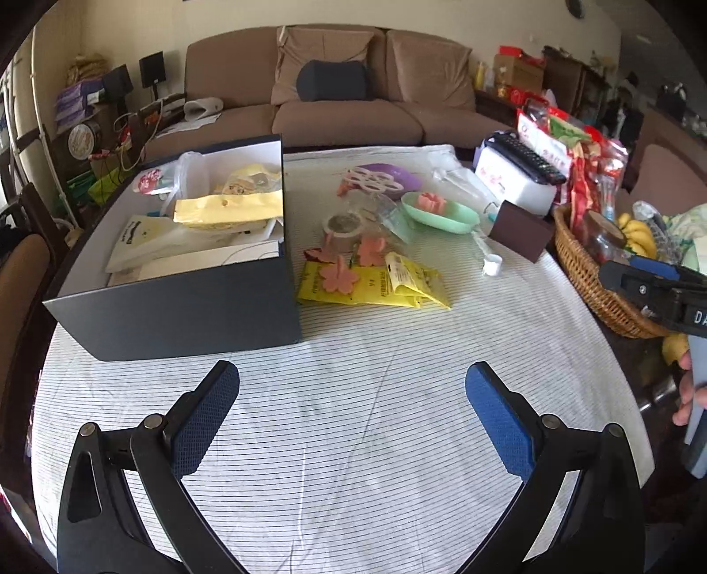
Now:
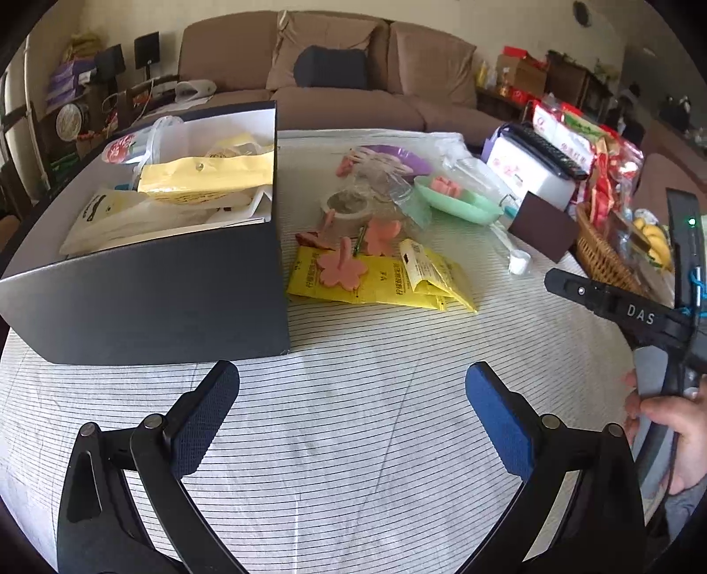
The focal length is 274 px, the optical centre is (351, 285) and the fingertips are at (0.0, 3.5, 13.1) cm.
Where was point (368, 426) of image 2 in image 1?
[357, 393]
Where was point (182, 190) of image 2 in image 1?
[212, 221]
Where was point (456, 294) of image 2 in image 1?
[430, 295]
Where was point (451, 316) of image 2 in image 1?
[426, 312]
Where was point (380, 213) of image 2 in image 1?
[369, 232]
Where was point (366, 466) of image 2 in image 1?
[355, 423]
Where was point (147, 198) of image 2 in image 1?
[181, 226]
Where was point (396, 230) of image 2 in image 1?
[381, 245]
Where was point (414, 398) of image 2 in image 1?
[393, 374]
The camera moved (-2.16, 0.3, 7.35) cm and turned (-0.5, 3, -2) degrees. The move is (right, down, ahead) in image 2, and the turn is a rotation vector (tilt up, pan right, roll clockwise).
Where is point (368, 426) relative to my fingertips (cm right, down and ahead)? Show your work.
Match in image 1: (357, 393)
Lens distortion: too large to triangulate
Depth by eye ~ 16.9 cm
Right of the camera ~ 1.2 cm
Down from the camera ~ 9.7 cm
Offset = (right, down, depth) - fingertips = (1.2, 9.7, 16.9) - (0.0, 3.5, 13.1) = (1.2, 6.2, 3.8) cm
If I closed now, would that point be between the fingertips? no
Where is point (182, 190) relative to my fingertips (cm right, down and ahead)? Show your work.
Match in image 1: (212, 221)
Lens distortion: too large to triangulate
Depth by eye ~ 20.3 cm
Right of the camera ~ -15.3 cm
Down from the camera ~ -8.6 cm
Offset = (right, down, depth) - fingertips = (-15.3, -8.6, 20.3) - (0.0, 3.5, 13.1) = (-15.3, -12.1, 7.2) cm
If I closed now, would that point be between the fingertips? no
